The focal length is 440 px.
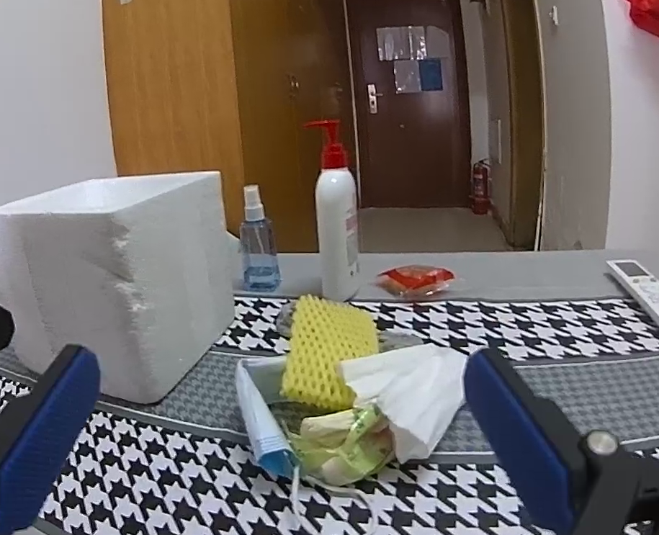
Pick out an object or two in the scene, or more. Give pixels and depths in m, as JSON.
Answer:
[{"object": "foam box", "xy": [114, 280], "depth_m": 0.286}]

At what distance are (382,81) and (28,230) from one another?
12.491 ft

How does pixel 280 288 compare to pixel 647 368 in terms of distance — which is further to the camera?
pixel 280 288

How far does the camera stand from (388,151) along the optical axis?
3878 mm

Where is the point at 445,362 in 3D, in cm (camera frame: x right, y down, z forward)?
(8.6, 7.0, 31.2)

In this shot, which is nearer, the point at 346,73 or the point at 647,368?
the point at 647,368

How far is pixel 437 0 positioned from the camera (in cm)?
329.5

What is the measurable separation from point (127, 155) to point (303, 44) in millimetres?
1220

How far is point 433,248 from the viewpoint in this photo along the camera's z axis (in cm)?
294.0

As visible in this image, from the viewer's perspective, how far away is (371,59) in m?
3.609

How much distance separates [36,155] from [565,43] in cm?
204.3

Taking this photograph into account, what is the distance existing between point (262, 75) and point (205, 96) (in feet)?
1.020

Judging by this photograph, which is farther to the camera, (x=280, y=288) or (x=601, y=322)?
(x=280, y=288)

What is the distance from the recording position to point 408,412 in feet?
0.804

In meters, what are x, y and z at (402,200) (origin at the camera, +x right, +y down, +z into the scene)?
(0.675, -0.605, 4.004)

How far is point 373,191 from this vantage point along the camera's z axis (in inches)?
158.61

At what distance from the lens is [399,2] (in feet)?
11.063

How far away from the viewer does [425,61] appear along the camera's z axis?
3.524 m
